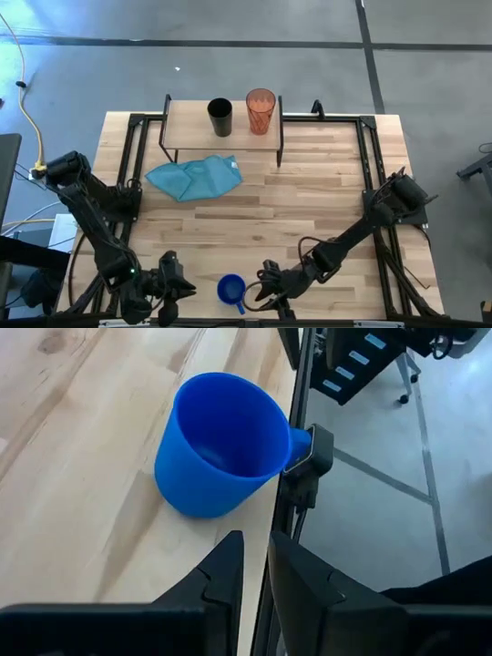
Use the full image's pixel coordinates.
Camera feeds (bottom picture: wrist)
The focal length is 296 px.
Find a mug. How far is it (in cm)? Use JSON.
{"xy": [217, 446], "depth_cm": 27.6}
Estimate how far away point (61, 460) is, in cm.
23.1
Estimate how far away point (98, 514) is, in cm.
22.6
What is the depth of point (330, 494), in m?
1.476
